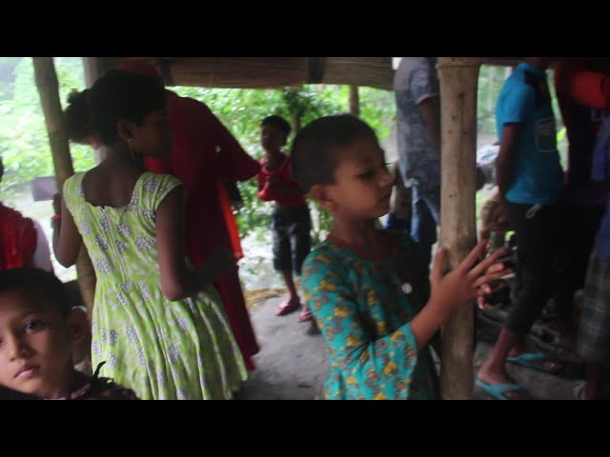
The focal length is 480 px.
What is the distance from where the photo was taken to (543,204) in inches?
86.7

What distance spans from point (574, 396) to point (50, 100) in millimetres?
2602

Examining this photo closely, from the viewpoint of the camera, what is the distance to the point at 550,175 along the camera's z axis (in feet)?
7.22

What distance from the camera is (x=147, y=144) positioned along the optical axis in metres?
1.38

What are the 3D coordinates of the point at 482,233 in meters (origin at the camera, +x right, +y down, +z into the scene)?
(0.91, 0.03, 2.43)

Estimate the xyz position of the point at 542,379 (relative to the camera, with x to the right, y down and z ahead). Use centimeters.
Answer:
(125, 79, 250)

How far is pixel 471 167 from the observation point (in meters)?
1.05

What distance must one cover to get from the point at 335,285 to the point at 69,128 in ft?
4.23

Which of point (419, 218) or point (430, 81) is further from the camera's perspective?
point (419, 218)

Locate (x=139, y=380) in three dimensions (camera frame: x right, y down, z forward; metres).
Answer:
(-0.51, 0.47, 1.48)

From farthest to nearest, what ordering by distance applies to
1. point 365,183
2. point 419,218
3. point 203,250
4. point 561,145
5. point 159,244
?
point 561,145 → point 419,218 → point 203,250 → point 159,244 → point 365,183

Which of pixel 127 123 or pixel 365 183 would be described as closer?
pixel 365 183

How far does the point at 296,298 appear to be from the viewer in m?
3.69

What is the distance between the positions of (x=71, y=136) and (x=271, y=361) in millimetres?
1789

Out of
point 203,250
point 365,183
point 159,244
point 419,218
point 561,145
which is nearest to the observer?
point 365,183

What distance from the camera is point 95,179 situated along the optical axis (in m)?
1.33

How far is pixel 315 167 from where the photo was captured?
44.1 inches

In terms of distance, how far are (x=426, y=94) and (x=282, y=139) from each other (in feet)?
3.86

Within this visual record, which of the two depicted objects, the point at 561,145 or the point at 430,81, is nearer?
the point at 430,81

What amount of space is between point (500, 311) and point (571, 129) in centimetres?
131

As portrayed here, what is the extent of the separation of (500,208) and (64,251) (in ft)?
6.66

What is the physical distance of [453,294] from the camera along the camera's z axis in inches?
37.8

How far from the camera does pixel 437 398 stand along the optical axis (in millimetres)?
1197
